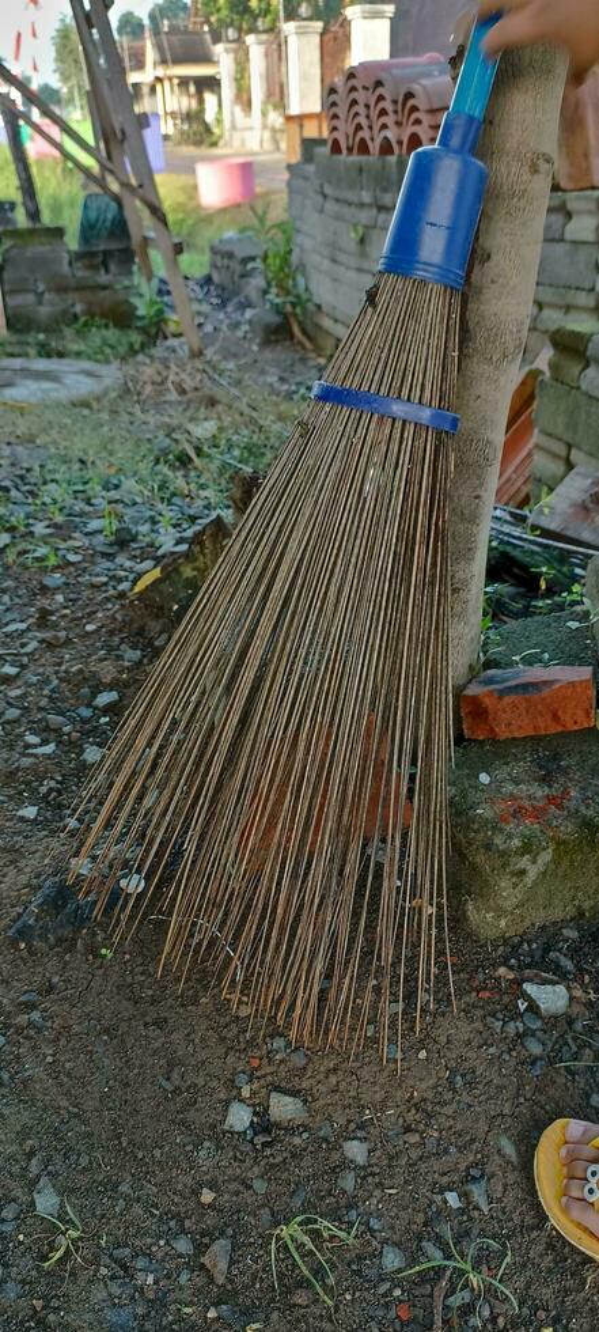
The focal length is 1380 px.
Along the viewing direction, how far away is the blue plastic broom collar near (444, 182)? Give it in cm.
It's 124.6 cm away.

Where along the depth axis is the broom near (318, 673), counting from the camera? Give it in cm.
It's 130.2 cm away.

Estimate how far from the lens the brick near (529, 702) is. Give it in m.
Around 1.490 m.

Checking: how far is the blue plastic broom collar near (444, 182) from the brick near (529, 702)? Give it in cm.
54.8 cm

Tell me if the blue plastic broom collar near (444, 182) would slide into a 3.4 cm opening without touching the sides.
no

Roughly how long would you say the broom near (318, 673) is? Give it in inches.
About 38.1 in, I think.

